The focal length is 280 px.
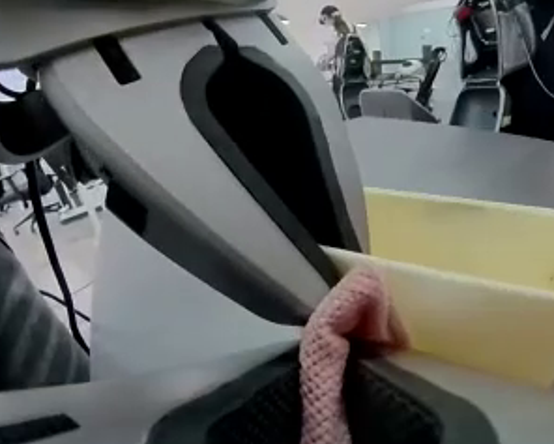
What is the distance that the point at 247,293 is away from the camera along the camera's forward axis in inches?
3.58

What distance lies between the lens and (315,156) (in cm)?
11.0

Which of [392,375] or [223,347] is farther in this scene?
[223,347]

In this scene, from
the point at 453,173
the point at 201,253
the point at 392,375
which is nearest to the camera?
the point at 392,375

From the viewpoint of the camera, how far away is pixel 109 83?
0.228 ft

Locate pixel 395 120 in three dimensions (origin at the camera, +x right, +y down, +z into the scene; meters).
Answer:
(0.360, -0.312, 0.780)

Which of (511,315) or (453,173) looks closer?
(511,315)

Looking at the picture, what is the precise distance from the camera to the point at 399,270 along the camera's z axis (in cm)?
7.3

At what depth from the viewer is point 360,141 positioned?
629 mm

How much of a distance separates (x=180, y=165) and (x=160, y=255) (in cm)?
27.6

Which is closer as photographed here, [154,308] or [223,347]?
[223,347]

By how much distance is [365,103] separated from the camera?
131.3 centimetres

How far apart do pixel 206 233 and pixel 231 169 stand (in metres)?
0.022

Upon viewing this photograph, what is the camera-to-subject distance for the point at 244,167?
0.090 m

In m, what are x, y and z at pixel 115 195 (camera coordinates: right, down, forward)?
(-0.049, -0.007, 0.081)

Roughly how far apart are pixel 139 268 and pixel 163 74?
0.890 ft

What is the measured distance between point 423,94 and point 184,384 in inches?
142.47

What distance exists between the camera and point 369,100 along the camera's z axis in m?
1.280

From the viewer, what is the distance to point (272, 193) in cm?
9.4

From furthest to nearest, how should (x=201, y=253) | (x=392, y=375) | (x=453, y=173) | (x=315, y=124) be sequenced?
(x=453, y=173) > (x=315, y=124) > (x=201, y=253) > (x=392, y=375)

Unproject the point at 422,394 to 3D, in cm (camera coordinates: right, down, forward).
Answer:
(2.9, 3.8, 5.1)

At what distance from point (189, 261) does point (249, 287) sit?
2.0 cm
